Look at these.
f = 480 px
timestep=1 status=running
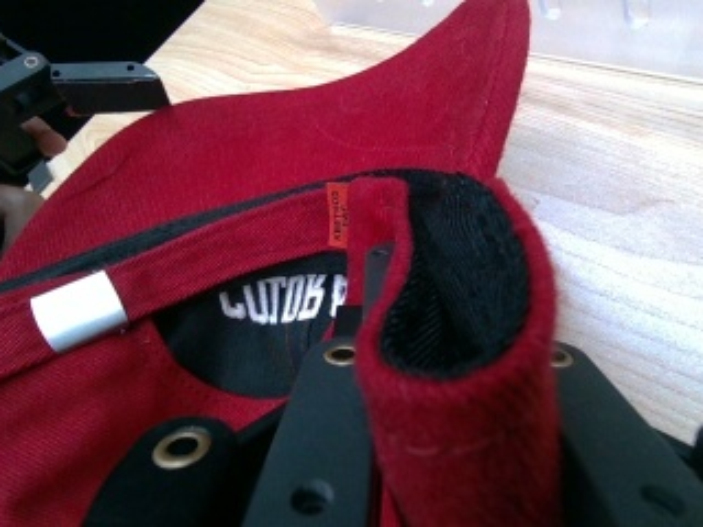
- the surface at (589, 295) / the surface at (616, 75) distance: 0.111 m.
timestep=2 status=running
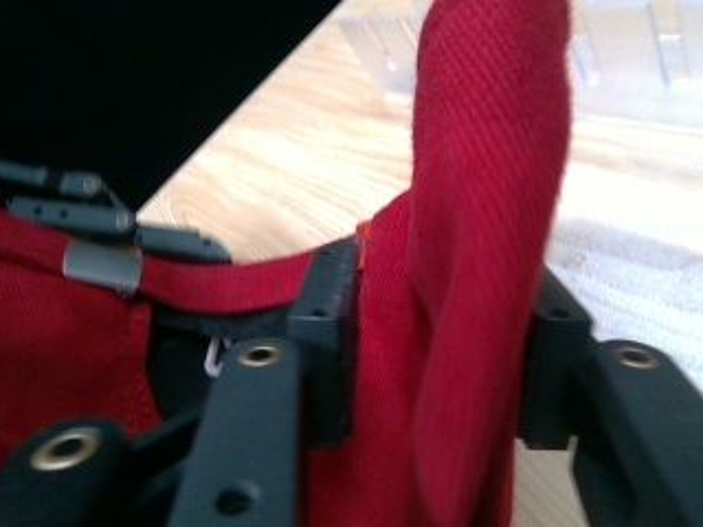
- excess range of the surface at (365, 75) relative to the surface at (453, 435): 0.335 m.
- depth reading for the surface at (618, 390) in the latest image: 0.064 m.
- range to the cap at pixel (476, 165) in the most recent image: 0.064 m.
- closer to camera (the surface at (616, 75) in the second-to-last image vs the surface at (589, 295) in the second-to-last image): The surface at (589, 295) in the second-to-last image.
